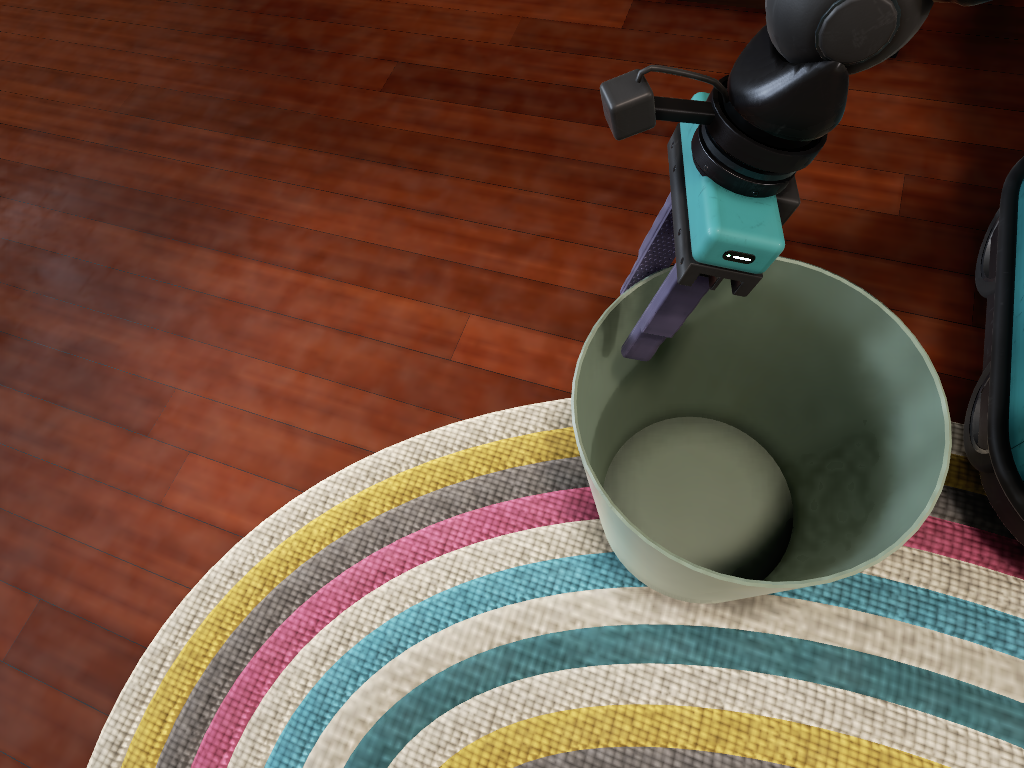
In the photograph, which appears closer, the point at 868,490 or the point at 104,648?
the point at 868,490

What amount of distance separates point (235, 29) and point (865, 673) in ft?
4.781

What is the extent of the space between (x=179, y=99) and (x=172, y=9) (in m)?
0.282

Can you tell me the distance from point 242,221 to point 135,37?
1.949ft

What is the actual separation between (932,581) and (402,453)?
0.609m

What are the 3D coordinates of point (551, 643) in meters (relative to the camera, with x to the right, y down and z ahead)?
(0.043, 0.282, 0.677)

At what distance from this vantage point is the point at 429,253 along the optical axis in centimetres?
92.9

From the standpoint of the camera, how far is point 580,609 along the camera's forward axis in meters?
0.688

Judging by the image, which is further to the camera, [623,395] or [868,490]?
[623,395]

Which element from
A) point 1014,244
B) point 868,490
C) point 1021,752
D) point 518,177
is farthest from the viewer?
point 518,177

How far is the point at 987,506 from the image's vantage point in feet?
2.229

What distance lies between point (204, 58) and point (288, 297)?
61.8 cm

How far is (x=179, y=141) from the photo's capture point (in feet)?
3.622

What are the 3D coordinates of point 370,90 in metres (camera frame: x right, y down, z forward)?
(-0.249, -0.515, 1.096)

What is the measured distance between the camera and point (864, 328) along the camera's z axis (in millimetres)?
494

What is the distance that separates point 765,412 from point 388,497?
45.2cm

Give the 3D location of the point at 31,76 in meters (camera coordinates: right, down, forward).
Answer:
(-0.956, -0.612, 1.242)

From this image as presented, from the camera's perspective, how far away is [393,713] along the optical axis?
2.194 feet

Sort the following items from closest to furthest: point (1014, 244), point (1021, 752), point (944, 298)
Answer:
point (1021, 752), point (1014, 244), point (944, 298)

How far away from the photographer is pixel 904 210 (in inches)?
33.67

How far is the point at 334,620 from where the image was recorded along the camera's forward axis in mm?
720

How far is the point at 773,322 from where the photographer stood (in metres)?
0.563

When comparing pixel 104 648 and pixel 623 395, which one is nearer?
pixel 623 395
